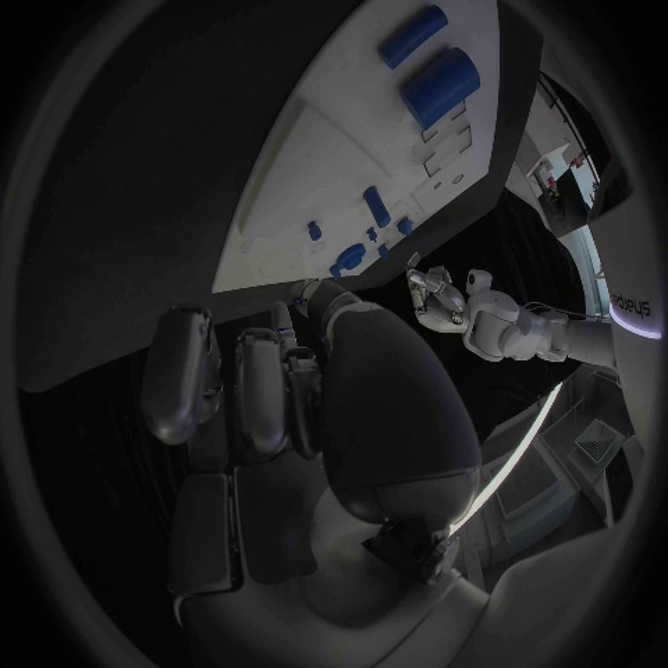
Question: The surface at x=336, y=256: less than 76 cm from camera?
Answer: Yes.

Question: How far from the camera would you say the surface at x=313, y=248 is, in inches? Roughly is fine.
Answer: 11

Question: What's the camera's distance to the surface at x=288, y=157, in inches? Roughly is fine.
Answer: 4

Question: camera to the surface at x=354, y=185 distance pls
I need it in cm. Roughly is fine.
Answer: 17

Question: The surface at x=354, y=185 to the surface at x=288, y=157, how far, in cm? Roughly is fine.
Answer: 8

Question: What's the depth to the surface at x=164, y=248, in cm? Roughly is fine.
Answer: 14

